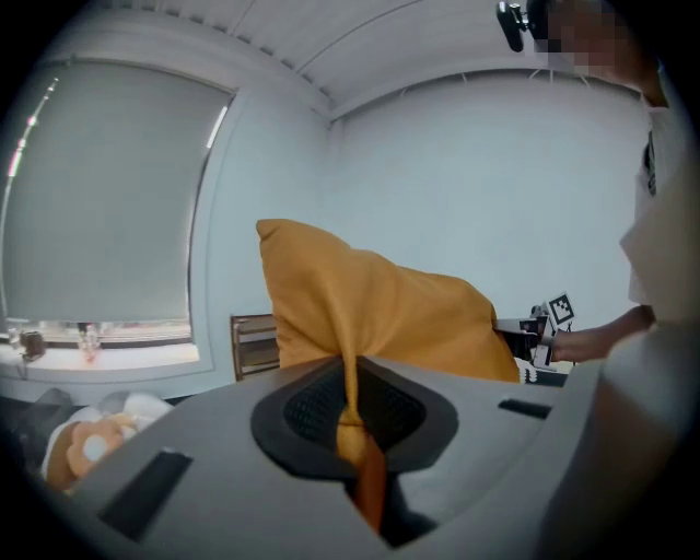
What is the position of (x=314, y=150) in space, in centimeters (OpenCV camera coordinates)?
(-31.8, -124.9, 139.5)

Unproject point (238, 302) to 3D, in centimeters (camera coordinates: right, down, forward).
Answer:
(-77.2, 19.1, 105.9)

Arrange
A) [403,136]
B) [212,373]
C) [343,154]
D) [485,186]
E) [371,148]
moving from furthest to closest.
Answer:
[343,154], [371,148], [403,136], [212,373], [485,186]

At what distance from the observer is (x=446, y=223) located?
3.034 ft

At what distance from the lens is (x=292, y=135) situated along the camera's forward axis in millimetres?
1185

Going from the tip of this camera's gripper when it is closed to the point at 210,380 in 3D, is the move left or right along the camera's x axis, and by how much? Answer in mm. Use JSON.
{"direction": "left", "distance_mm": 998}

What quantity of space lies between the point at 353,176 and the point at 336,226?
494 millimetres

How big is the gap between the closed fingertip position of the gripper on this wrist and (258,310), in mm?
1288

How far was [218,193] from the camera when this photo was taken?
862mm

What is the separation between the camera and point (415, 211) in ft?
3.454

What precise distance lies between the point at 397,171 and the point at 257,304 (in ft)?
4.892

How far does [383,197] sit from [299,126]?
1089 mm

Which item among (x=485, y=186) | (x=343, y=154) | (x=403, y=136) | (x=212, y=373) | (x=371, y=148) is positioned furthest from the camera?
(x=343, y=154)

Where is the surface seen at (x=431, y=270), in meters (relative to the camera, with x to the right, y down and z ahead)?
(0.542, -0.033, 0.985)

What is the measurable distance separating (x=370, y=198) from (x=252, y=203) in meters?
0.914

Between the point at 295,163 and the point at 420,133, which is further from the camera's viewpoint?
the point at 295,163

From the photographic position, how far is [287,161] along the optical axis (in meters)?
1.202

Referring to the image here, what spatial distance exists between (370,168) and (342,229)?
1.910 feet

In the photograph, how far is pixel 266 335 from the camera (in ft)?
4.001

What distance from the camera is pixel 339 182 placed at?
1467 millimetres

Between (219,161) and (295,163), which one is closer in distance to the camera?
(219,161)

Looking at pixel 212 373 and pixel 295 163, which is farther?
pixel 295 163

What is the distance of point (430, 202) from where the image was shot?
986 millimetres

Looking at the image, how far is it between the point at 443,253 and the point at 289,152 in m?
1.468

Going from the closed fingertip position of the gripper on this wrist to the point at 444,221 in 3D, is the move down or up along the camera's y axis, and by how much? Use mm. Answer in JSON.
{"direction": "up", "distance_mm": 400}

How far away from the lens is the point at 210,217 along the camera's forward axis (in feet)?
2.802

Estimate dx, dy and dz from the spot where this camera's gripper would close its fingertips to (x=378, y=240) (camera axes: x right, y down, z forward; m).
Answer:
(0.237, -0.326, 1.112)
